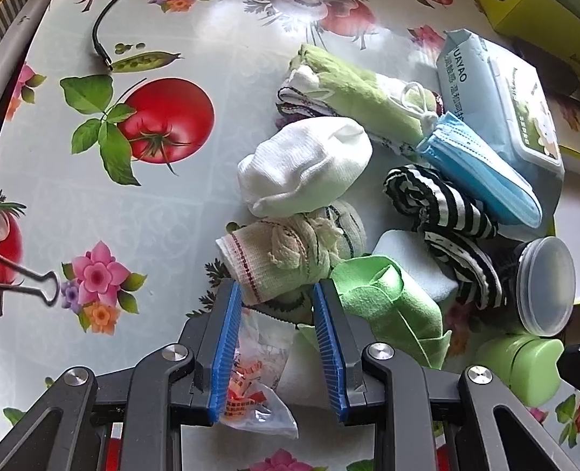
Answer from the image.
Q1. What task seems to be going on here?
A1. Picking up or sorting items on a table

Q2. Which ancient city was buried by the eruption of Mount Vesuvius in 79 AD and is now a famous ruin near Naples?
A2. The city was Pompeii.

Q3. What's the camera's distance to the small plastic packet @ (x=255, y=382)? (in m) Round it. Leave out the unit.
A3. 0.16

Q4. Work out how far the green rolled towel @ (x=352, y=91) is from the camera's viewpoint. (in m) Round it. Leave out the unit.
A4. 0.19

Q5. From this vantage point, how far off is the white sock @ (x=306, y=167)? (in m) Round it. Leave out the unit.
A5. 0.14

Q6. Tell me: the green cloth @ (x=389, y=307) or the knotted cream sock @ (x=292, y=248), which is nearer the camera?
A6. green cloth

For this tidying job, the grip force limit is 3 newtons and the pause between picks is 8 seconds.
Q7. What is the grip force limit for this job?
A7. 3 newtons

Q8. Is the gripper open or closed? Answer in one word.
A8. Open

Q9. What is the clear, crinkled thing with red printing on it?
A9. It looks like a small plastic packet or wrapper.

